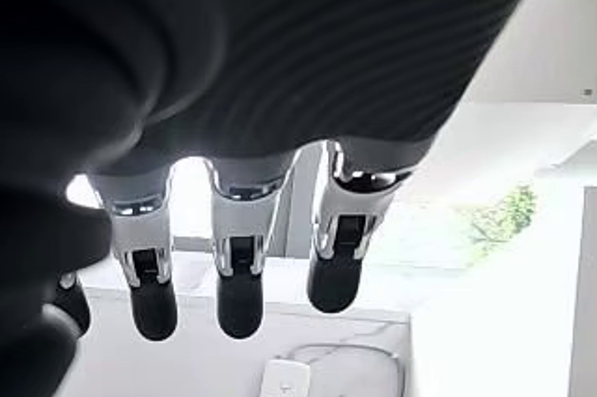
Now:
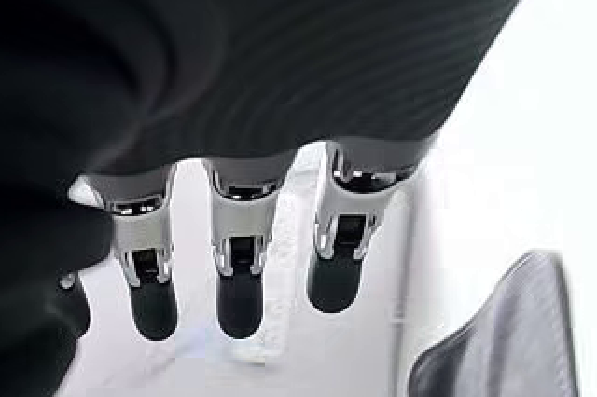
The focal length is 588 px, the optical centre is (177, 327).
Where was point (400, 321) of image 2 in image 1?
out of view
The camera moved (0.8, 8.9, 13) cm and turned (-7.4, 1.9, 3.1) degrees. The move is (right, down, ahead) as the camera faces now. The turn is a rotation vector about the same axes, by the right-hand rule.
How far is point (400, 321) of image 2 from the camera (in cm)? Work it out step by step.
Same point in image 1: out of view, so can't triangulate
Estimated depth ≈ 67.2 cm
